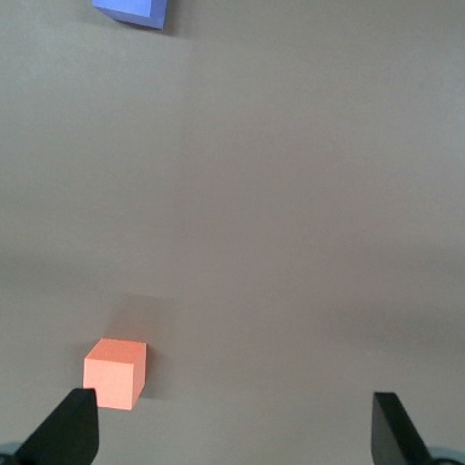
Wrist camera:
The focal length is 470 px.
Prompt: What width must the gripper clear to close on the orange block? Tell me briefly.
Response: Roughly 7.5 centimeters.

